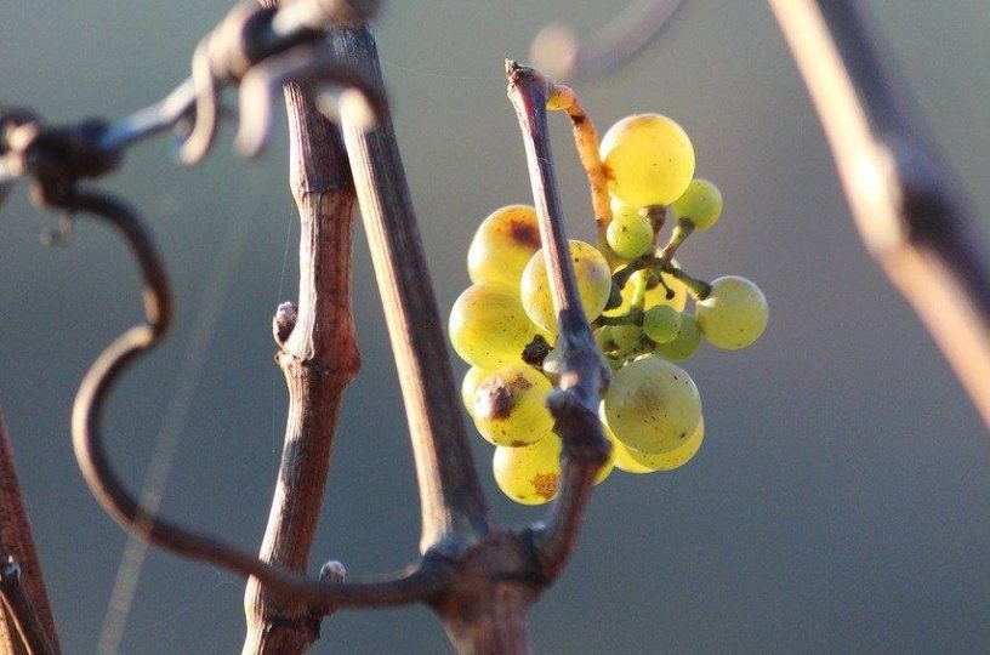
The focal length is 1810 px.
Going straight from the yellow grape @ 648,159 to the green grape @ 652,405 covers 38 millimeters.
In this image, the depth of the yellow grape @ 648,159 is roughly 256 millimeters.
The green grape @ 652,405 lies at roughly 240 millimeters from the camera.
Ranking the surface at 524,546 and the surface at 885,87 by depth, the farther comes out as the surface at 524,546.
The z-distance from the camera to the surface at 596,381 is 192 millimeters.
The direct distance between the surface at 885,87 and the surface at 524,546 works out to 71 millimeters.
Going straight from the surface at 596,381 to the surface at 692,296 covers 83 millimeters.
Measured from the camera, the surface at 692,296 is 272 millimeters away.
